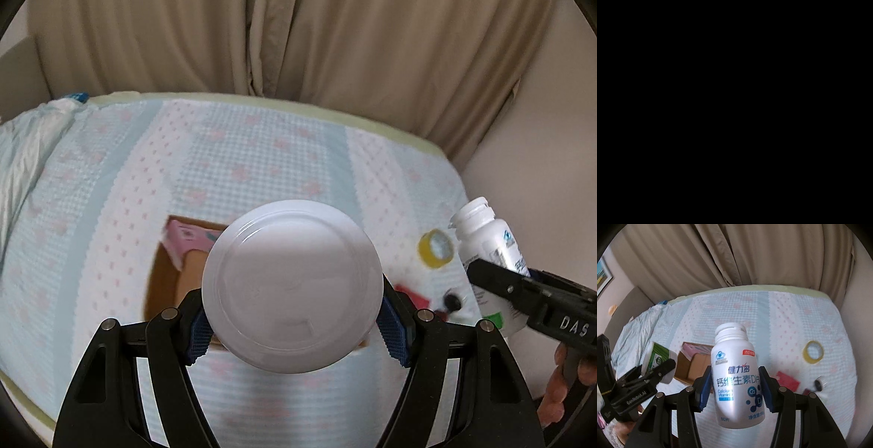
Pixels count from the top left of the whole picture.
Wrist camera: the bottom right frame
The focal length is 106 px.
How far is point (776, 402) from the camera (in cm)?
6.7
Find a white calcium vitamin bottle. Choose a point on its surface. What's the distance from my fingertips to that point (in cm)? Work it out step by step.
Where the fingertips would meet: at (735, 370), depth ≈ 12.9 cm
White calcium vitamin bottle: at (735, 379), depth ≈ 8.8 cm
Ahead = object depth - fingertip depth = 8.8 - 12.9 = -4.1 cm
Right of the fingertips ≈ 0.0 cm
Down from the fingertips ≈ -0.4 cm
Straight-line distance = √(ahead² + right² + down²) = √((-4.1)² + 0.0² + (-0.4)²) = 4.1 cm
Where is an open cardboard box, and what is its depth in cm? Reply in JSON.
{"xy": [693, 363], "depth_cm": 43.7}
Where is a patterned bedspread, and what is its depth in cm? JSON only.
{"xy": [787, 320], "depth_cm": 43.5}
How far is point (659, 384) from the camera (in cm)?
42.9
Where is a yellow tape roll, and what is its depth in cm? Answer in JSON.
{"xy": [813, 354], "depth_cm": 33.9}
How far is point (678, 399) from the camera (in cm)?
6.3
